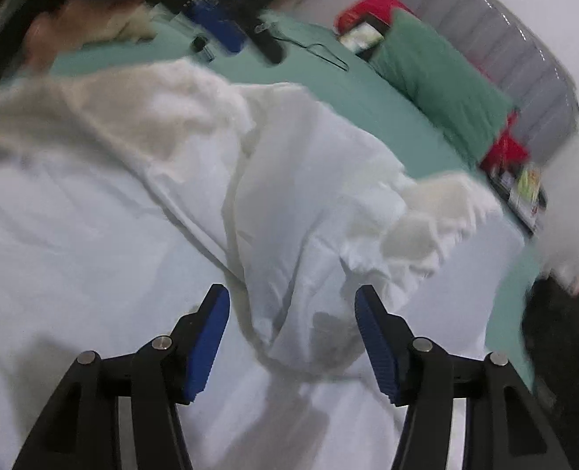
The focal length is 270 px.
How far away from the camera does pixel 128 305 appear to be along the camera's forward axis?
12.4cm

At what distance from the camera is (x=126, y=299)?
125mm

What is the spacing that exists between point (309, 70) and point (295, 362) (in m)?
0.557

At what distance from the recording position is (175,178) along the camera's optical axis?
16.1 cm

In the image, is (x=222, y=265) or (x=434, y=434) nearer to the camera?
(x=434, y=434)

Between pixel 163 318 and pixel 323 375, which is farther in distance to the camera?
pixel 323 375

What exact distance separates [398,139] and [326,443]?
0.540 metres

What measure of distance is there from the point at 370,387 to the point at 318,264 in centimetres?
10.6

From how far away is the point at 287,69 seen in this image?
17.66 inches

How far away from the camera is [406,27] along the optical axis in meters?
0.867

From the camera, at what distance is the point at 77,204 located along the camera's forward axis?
132 mm

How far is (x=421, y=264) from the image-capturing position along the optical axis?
12.1cm

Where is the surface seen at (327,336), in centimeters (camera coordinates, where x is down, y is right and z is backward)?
(5.4, 2.0, -13.8)

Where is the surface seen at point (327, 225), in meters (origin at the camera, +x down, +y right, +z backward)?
(-0.005, 0.019, -0.136)

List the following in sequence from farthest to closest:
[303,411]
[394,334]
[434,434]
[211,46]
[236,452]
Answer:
[211,46], [303,411], [236,452], [394,334], [434,434]

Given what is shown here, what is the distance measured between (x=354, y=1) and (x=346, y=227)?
6.581 feet

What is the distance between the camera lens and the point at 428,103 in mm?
912

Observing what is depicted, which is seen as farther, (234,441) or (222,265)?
(222,265)

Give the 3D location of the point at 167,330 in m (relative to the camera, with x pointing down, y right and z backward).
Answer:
(0.051, -0.064, -0.127)

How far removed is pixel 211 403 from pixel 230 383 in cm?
1.6

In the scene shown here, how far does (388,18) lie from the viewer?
956 millimetres

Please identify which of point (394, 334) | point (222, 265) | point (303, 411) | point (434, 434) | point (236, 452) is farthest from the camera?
point (222, 265)

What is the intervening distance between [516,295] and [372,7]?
1.412m
